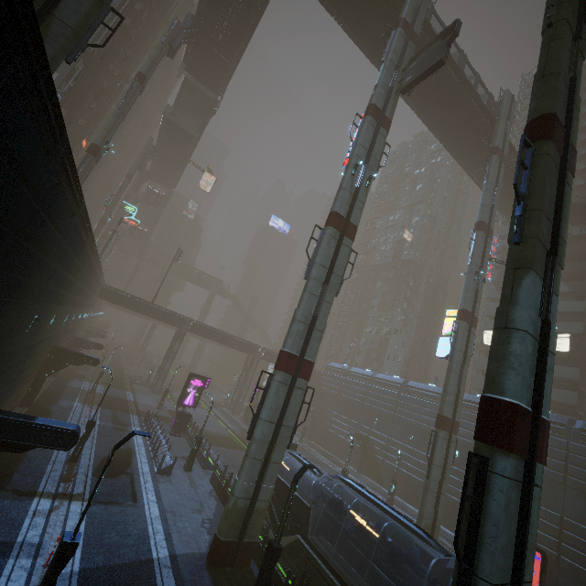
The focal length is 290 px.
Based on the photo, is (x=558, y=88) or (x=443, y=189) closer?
(x=558, y=88)

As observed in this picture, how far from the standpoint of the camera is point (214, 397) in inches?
2333

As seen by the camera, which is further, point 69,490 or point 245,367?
point 245,367

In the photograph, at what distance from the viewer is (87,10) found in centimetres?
1179

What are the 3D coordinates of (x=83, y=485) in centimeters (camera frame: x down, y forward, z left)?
(1042, 1584, 1131)

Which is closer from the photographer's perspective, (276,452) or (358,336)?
(276,452)

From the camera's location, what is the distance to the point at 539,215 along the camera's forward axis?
8188 mm

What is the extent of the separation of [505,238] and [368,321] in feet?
107

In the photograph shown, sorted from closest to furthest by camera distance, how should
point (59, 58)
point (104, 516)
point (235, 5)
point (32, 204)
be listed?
point (32, 204)
point (59, 58)
point (104, 516)
point (235, 5)

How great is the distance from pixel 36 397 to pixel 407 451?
40046 mm

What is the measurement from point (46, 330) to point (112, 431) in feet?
34.5

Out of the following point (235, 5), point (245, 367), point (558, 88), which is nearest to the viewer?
point (558, 88)

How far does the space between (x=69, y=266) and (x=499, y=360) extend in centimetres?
1861

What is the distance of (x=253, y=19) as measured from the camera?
30.6m

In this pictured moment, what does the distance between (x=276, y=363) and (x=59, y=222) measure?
36.4 ft

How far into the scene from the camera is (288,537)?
15289 mm

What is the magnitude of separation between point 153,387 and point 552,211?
165 feet

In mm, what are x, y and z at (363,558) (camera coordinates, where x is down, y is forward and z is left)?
(12461, 13727, -3324)

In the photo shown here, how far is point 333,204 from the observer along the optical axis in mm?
18484

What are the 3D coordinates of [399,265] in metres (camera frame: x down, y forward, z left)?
(-6.19, 67.12, -24.44)

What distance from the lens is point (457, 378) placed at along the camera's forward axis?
78.5 feet

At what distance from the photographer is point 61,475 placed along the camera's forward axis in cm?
1606

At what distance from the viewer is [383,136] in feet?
68.0
